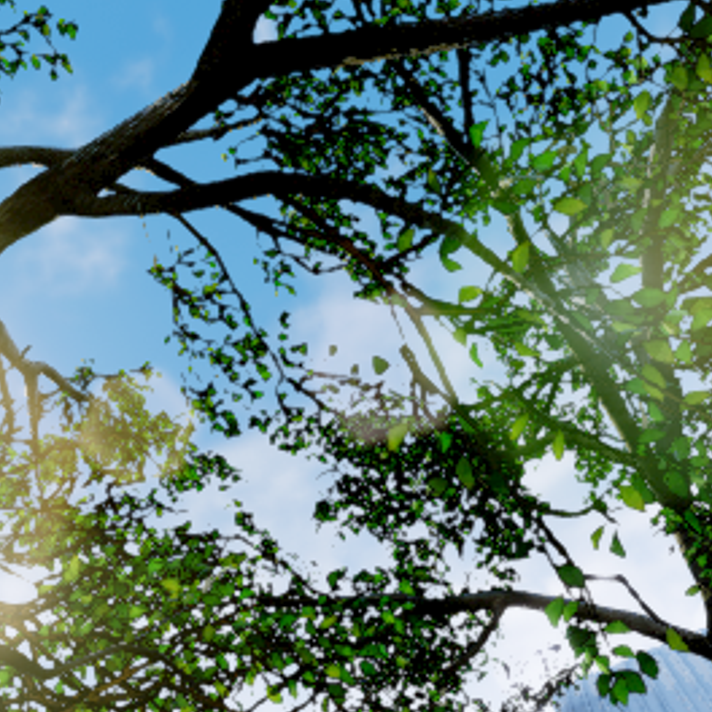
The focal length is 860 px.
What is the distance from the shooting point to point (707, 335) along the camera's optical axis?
3.69 metres

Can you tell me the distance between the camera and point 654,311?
37.5 ft

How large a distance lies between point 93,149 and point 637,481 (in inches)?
113

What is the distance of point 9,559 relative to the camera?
5.40 meters

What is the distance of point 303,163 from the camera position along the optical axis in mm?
10285

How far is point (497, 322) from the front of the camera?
12.5 ft

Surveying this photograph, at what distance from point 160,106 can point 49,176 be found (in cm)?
56

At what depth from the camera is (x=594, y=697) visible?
2577 centimetres

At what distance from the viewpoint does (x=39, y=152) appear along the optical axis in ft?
24.9

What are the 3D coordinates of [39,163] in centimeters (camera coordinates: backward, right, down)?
(-763, -291, -175)

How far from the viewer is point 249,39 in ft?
11.8

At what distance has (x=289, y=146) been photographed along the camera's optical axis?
11065 mm

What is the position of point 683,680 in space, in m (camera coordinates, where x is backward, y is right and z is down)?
(-24.29, 8.67, 8.85)

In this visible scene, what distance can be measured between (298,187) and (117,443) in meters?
12.2

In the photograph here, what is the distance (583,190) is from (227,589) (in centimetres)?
323

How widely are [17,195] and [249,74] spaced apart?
111cm

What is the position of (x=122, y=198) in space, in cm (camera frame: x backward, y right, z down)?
(-341, -96, -63)
